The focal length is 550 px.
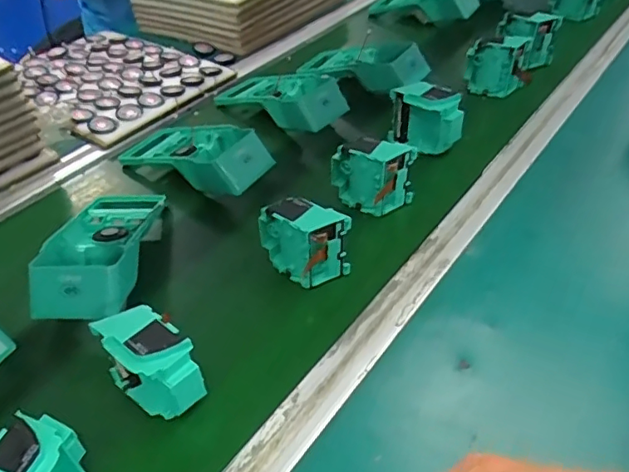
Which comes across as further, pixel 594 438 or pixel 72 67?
pixel 72 67

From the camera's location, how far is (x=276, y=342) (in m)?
0.494

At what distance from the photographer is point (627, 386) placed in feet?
1.466

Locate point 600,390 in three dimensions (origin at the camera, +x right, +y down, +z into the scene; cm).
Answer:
(22.7, 12.2, 44.1)

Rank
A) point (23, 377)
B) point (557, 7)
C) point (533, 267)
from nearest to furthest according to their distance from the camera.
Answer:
point (23, 377) < point (533, 267) < point (557, 7)

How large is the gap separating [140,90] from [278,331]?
467mm

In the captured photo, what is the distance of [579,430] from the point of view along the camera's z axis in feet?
1.345

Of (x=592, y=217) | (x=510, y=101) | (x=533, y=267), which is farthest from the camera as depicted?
(x=510, y=101)

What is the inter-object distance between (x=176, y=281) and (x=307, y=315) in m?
0.138

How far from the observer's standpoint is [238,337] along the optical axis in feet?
1.606

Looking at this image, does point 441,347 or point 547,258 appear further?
point 547,258

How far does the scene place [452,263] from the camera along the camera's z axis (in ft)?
1.745

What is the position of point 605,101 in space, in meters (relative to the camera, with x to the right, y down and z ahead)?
(0.397, -0.183, 0.763)

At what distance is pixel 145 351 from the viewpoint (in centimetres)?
38.4

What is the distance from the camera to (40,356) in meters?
0.468

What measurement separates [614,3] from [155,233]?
99.4cm

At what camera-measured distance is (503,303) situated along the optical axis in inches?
19.31

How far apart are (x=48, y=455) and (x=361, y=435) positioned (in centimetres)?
21.0

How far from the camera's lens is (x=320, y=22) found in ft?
3.442

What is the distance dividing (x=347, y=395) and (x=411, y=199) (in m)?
0.256

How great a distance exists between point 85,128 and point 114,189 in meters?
0.126

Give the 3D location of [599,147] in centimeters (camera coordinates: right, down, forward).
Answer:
(36.3, -11.3, 71.1)

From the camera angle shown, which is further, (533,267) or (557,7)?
(557,7)
